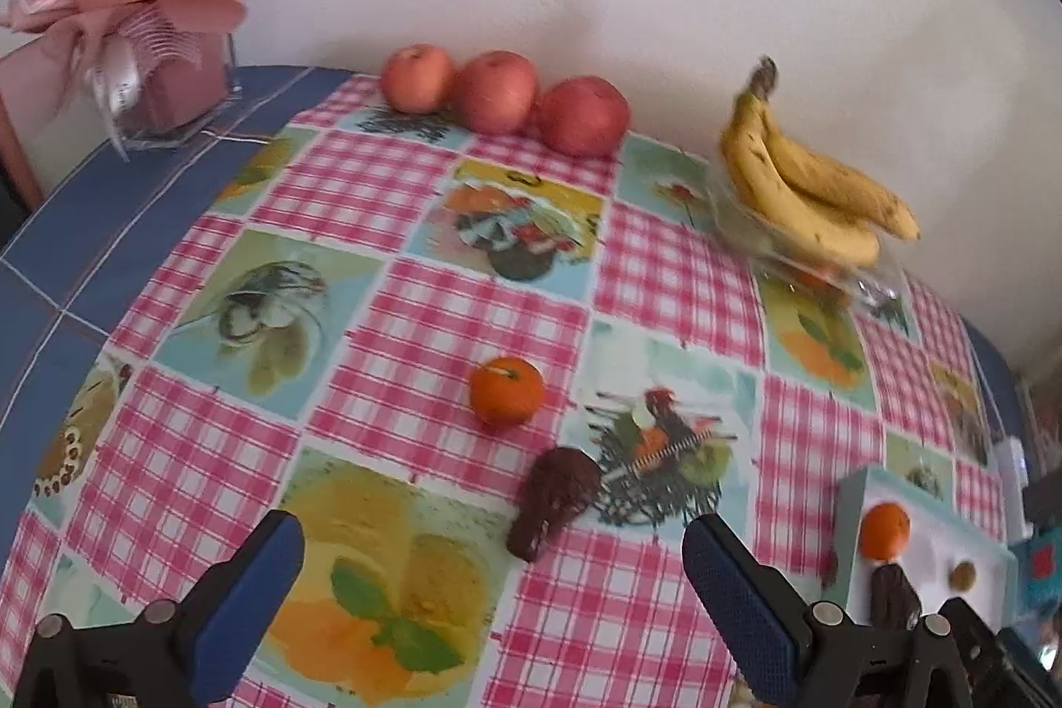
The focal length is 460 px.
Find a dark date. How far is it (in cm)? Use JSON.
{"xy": [553, 499], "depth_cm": 19.3}
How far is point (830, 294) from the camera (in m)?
0.298
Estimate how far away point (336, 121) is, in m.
0.350
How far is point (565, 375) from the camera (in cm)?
25.0
